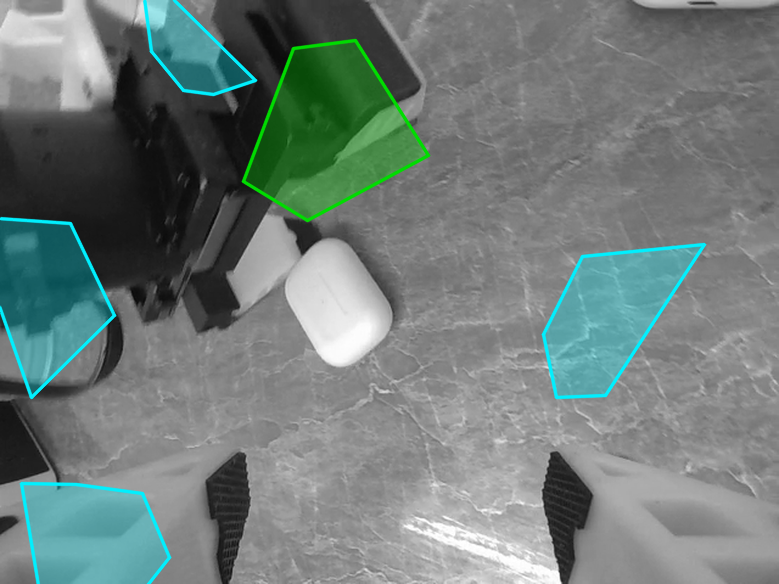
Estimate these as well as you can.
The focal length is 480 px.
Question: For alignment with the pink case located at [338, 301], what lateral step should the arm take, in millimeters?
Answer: left by 26mm

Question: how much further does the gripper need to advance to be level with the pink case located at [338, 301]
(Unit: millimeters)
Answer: about 129mm

